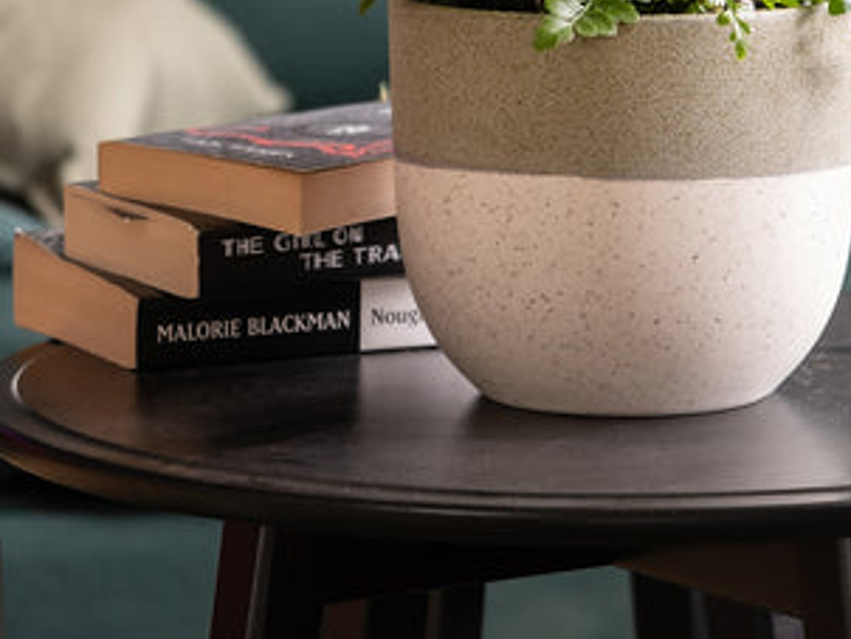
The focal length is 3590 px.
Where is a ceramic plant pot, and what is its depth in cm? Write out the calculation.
Pixel: (624, 204)
Endpoints: (398, 187), (849, 220)
Apparent span = sqrt((849 - 398)^2 + (220 - 187)^2) = 452 px
Real span: about 17.0 cm
Depth = focal length * real span / apparent span = 3590 * 17.0 / 452 = 135.0 cm
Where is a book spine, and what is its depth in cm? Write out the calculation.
Pixel: (280, 325)
Endpoints: (139, 336), (421, 313)
Apparent span = sqrt((421 - 139)^2 + (336 - 313)^2) = 283 px
Real span: about 11.5 cm
Depth = focal length * real span / apparent span = 3590 * 11.5 / 283 = 145.9 cm
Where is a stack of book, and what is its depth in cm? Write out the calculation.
Pixel: (229, 246)
Endpoints: (15, 280), (393, 220)
Apparent span = sqrt((393 - 15)^2 + (280 - 220)^2) = 383 px
Real span: about 15.6 cm
Depth = focal length * real span / apparent span = 3590 * 15.6 / 383 = 146.2 cm
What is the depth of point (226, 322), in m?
1.457
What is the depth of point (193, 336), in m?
1.449
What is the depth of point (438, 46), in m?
1.358
